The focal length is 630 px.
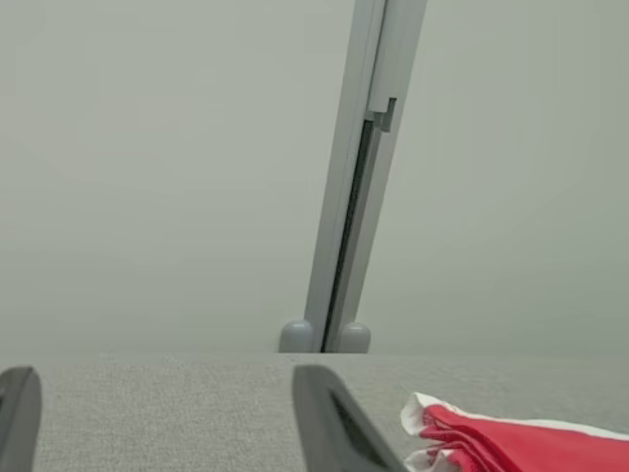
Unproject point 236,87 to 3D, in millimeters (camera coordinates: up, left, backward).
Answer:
(152, 82, -681)

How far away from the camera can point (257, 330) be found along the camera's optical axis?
0.783 metres

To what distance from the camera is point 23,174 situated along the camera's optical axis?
2.124 feet

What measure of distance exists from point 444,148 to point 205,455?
1.740 ft

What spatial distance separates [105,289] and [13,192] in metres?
0.149

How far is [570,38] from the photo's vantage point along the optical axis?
2.469ft

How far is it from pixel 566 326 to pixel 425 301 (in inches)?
7.76

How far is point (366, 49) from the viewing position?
0.709m

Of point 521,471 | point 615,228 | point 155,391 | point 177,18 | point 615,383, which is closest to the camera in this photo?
point 521,471

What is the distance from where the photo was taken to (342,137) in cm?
73.2

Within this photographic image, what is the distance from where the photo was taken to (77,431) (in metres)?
0.316

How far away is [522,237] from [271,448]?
0.573m

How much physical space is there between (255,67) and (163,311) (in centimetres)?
29.0

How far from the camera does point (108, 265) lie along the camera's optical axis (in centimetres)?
70.3

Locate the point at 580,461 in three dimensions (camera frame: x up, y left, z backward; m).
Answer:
(-0.090, -0.105, -0.265)

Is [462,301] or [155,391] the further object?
[462,301]

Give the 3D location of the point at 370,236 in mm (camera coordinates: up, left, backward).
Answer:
(-3, -63, -777)

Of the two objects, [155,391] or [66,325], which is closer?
[155,391]

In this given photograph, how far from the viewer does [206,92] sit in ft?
2.213

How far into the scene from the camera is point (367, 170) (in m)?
0.757

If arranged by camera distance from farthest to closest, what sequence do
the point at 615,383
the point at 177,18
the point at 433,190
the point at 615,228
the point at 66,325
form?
the point at 615,228
the point at 433,190
the point at 66,325
the point at 177,18
the point at 615,383

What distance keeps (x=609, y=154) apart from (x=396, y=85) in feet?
0.874

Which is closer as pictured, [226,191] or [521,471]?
[521,471]
